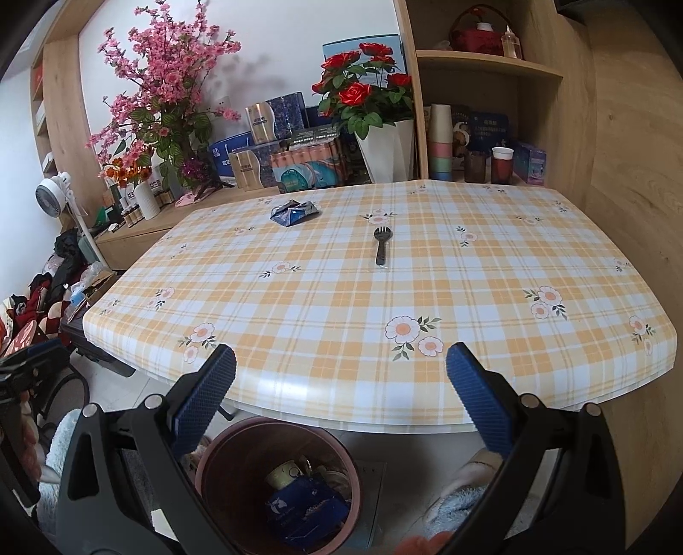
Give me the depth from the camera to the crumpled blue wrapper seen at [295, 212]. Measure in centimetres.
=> 54.0 centimetres
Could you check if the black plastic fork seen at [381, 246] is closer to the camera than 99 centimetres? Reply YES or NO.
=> YES
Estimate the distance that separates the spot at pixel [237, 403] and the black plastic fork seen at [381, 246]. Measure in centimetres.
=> 31.0 centimetres
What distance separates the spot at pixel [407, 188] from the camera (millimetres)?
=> 620 millimetres
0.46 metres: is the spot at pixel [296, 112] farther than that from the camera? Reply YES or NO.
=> YES
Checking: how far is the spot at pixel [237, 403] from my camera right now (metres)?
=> 0.260 metres
